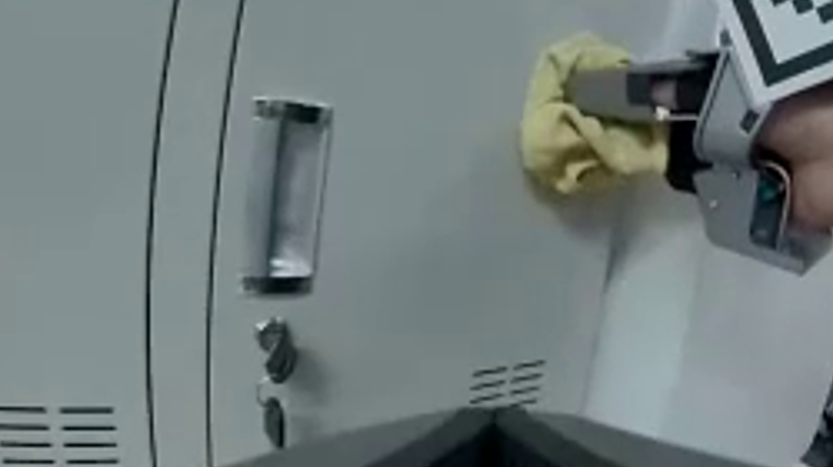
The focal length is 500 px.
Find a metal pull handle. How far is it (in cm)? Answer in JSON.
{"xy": [288, 165], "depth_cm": 25.8}
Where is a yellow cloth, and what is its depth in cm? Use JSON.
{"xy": [571, 151], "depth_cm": 33.2}
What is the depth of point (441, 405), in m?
0.331
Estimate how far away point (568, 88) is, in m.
0.328
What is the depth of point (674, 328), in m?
0.386
